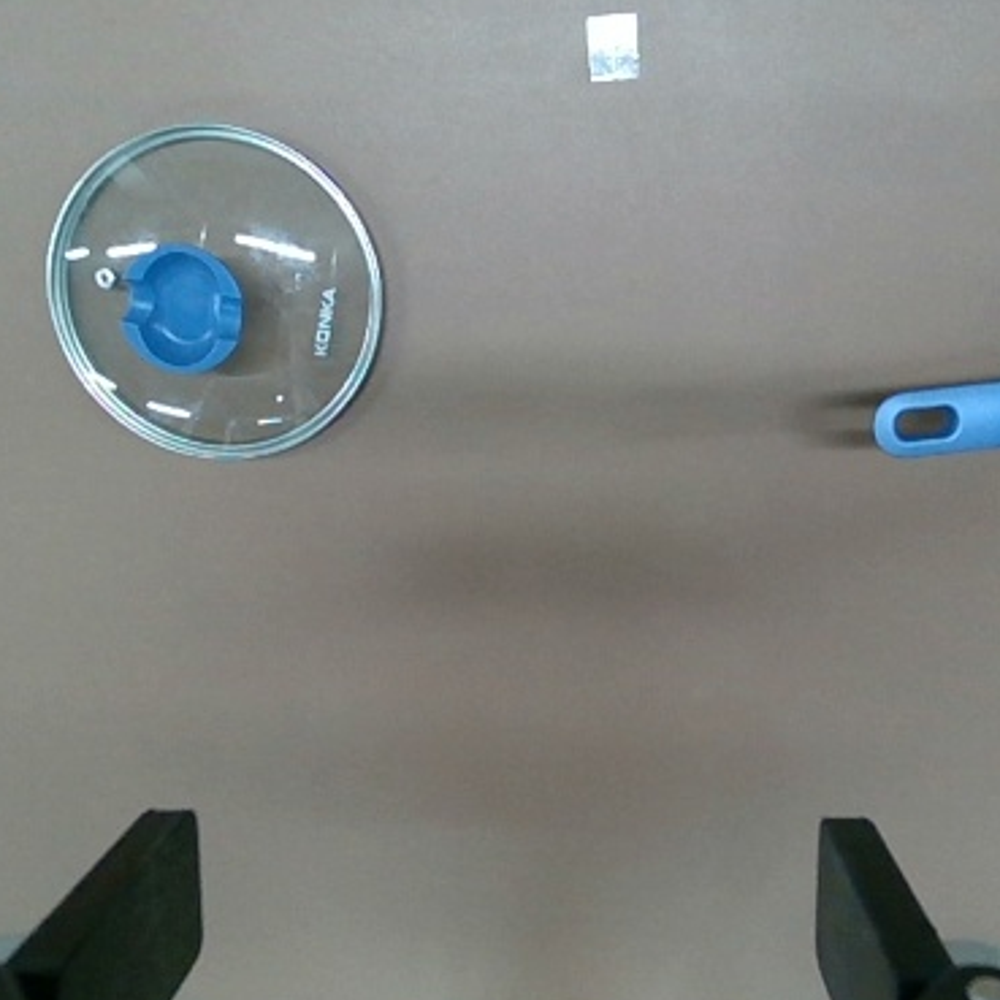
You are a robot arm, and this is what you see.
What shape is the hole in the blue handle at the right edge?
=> The hole is an elongated oval.
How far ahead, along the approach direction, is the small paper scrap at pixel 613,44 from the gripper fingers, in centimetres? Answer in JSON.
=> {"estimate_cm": 36.7}
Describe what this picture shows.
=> A clear glass lid with a blue knob lies on a plain brownish-grey surface, with a small white piece of paper or sticker near the top, part of a blue handle at the right edge, and two dark gripper fingers at the bottom corners.
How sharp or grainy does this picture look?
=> Slightly soft and grainy
